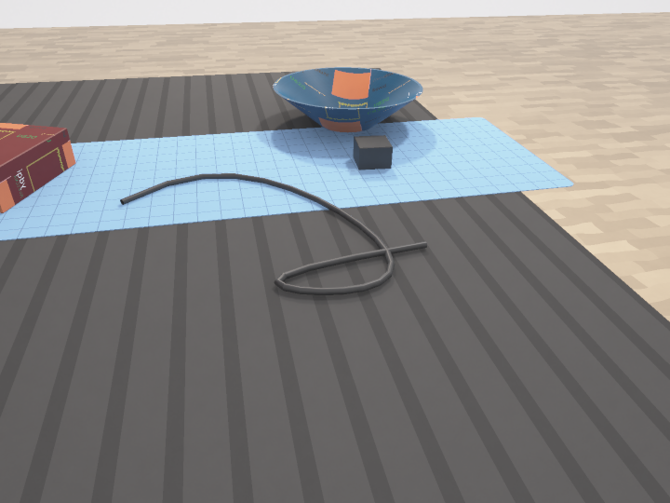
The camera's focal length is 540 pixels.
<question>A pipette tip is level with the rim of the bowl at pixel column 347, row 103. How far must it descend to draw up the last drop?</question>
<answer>4.0 cm.</answer>
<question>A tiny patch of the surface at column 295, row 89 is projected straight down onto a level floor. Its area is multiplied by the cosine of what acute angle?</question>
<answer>39 deg.</answer>
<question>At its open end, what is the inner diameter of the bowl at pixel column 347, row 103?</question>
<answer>16.8 cm.</answer>
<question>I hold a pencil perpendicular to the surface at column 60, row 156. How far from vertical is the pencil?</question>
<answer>90 deg.</answer>
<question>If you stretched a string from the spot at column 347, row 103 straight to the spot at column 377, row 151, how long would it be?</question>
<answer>18.1 cm.</answer>
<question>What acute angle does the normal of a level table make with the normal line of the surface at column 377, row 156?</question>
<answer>90 deg.</answer>
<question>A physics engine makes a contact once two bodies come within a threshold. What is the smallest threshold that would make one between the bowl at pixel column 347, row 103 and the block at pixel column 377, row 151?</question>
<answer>2.9 cm.</answer>
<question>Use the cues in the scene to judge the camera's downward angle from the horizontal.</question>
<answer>32 deg.</answer>
